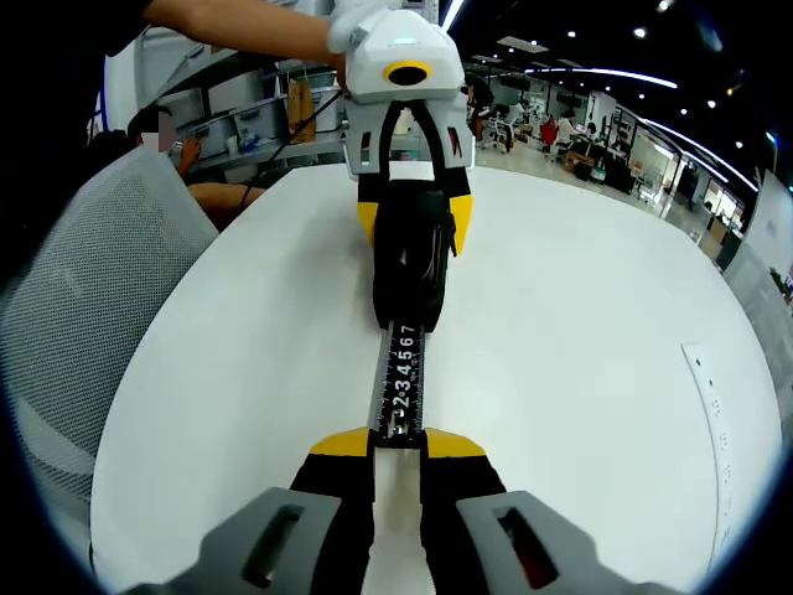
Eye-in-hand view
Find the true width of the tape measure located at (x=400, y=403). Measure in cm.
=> About 2 cm, judging by the image.
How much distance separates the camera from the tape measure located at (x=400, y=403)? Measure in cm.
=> The depth is 13 cm.
